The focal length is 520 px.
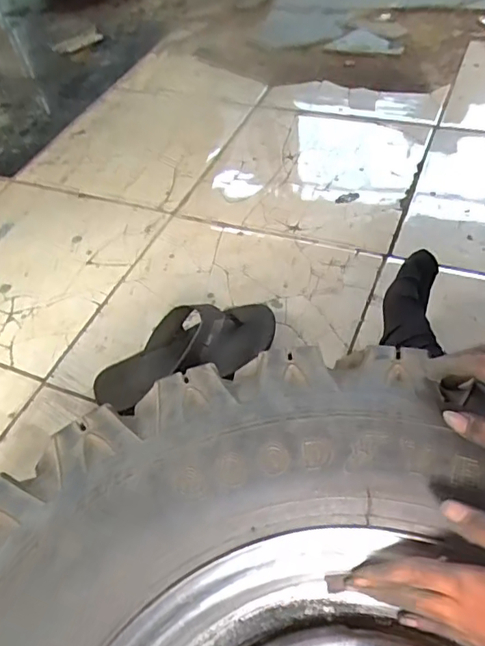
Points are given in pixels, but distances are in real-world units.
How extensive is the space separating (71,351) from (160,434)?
15.08 inches

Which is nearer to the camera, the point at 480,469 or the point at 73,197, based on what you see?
the point at 480,469

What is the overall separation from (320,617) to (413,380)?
0.207m

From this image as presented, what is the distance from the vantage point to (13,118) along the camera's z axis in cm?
114.9

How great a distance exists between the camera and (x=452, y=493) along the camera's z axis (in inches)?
15.37

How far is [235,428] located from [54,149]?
0.881m

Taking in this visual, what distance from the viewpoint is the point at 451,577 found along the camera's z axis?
14.07 inches

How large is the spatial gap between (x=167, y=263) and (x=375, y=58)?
712 millimetres

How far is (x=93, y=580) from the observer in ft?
1.211

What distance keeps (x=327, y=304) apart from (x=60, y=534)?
520mm

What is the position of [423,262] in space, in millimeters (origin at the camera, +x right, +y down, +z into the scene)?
(238, -80, 684)

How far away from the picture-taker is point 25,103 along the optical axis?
4.113 ft

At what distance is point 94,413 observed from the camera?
1.519 feet

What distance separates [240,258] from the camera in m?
0.868

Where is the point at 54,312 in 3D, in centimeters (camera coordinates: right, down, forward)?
(-29.4, -1.7, 81.7)

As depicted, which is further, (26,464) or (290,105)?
(290,105)

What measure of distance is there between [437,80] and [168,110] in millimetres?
574

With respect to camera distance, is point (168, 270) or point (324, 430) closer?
point (324, 430)

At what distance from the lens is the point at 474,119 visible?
1344mm

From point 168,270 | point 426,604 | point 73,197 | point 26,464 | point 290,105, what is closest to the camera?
point 426,604

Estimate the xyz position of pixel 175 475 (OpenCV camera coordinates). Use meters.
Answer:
(-0.052, 0.118, 0.403)

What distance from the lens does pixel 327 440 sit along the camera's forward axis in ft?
1.371

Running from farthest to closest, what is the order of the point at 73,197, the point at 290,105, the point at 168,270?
the point at 290,105 > the point at 73,197 > the point at 168,270
